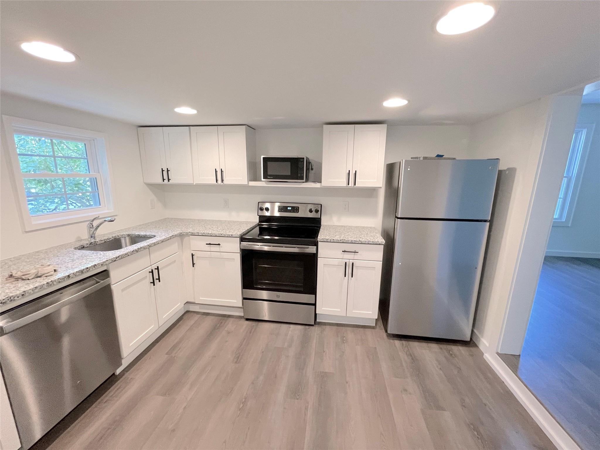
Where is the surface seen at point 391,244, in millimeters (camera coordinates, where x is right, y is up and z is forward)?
(893, -193, 2283)

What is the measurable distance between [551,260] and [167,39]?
5848 millimetres

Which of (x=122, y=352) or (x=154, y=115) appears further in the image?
(x=154, y=115)

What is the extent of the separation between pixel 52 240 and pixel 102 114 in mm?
1206

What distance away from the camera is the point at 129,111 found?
80.4 inches

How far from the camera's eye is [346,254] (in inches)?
92.1

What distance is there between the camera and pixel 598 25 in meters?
0.83

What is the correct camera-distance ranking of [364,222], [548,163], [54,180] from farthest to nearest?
1. [364,222]
2. [54,180]
3. [548,163]

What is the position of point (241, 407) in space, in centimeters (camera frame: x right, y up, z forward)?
(-41, -126, 161)

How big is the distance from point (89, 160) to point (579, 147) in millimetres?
6727

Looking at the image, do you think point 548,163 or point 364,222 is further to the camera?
point 364,222

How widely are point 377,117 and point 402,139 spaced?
0.61 metres

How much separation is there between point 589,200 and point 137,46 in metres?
6.14

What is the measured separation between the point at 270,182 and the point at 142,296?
1.58 m

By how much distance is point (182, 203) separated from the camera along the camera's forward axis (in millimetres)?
3143

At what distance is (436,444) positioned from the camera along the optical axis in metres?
1.39

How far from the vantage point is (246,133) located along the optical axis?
8.50 feet

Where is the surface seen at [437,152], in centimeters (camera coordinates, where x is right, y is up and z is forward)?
(154, 81, 261)

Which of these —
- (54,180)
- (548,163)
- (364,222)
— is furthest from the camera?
(364,222)

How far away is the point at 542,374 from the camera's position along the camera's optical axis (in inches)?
69.2

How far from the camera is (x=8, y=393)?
1.18 metres

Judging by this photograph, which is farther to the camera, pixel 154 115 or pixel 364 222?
pixel 364 222

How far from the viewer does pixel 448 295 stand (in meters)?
2.14
